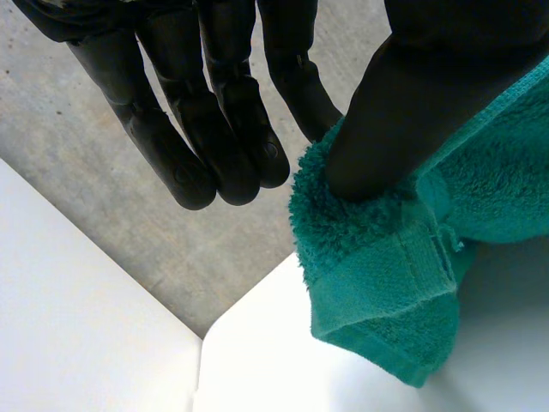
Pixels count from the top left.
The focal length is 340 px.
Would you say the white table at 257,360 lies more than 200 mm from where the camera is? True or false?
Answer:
true
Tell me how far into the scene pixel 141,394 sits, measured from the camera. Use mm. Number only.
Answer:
436
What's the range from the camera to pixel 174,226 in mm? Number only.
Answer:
634
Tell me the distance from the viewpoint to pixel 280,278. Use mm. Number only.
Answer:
618
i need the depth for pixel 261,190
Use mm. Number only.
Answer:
647
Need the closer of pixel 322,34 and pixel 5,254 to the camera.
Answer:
pixel 5,254
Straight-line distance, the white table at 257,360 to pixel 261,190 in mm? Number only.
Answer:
303
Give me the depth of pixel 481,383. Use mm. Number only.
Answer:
222
